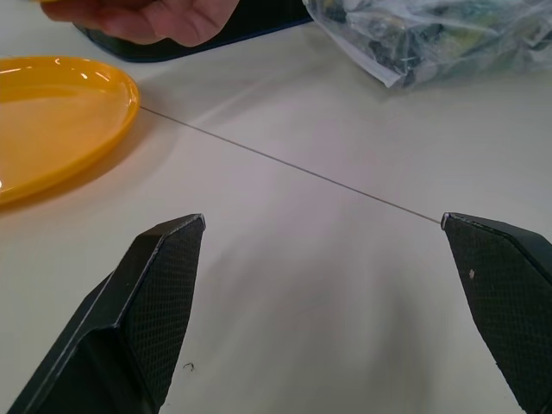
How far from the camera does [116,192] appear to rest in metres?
0.217

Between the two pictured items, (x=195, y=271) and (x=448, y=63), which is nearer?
(x=195, y=271)

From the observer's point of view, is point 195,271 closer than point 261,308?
Yes

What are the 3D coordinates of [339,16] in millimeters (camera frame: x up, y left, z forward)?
(200, -71, 355)

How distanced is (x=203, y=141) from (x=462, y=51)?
0.921 feet

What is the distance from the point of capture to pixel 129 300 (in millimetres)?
61

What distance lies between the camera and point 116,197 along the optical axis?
0.214 meters

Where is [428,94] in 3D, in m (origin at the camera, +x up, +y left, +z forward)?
(0.114, -0.159, 0.343)

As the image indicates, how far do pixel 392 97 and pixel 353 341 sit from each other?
0.264m

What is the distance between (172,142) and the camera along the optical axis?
26.6cm

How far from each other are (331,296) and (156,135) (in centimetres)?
19.0

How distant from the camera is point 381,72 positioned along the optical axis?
1.077 ft

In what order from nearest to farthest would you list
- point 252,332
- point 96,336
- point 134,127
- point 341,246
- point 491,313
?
1. point 96,336
2. point 491,313
3. point 252,332
4. point 341,246
5. point 134,127

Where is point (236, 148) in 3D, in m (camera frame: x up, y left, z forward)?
(0.045, 0.027, 0.265)

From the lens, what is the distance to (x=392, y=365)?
137 millimetres

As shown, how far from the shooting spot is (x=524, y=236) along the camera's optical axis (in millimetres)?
74

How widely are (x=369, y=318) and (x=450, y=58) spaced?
1.018 feet

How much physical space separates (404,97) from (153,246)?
329 millimetres

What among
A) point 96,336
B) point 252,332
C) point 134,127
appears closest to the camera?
point 96,336

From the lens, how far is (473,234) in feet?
0.286

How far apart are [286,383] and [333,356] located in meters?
0.023

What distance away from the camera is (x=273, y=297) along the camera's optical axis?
162mm
